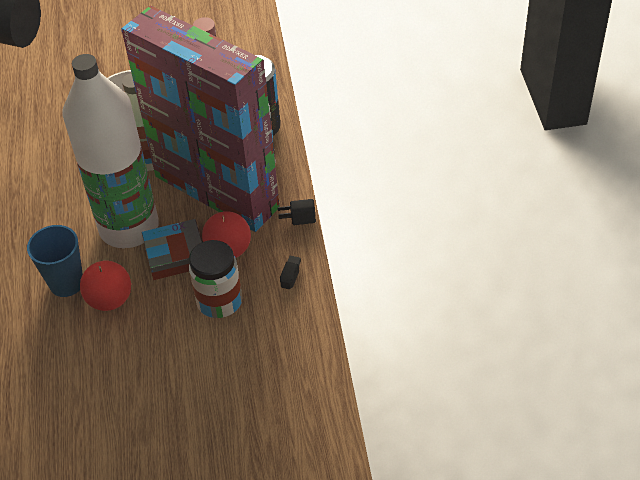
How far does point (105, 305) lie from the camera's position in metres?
1.48

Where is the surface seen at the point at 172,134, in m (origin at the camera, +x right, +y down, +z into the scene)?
(-0.205, -0.147, 1.547)

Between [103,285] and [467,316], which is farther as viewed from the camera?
[467,316]

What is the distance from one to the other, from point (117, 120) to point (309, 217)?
31.9cm

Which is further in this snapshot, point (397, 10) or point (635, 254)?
point (397, 10)

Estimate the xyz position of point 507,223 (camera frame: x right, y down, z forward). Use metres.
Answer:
(0.454, -0.040, 2.692)

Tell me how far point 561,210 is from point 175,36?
1.51m

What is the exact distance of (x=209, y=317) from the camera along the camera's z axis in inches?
58.96

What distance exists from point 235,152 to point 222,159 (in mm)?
40

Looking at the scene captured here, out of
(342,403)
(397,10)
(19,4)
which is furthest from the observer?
(397,10)

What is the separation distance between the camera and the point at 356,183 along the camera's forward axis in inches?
110.05

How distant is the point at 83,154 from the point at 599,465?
134.1 centimetres

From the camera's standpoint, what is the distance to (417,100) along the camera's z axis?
2975mm

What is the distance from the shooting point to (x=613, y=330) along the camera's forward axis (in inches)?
97.75

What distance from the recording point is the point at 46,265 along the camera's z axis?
146.0 cm

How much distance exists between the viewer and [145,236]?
5.102 ft

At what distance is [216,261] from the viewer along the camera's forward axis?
1.43 m
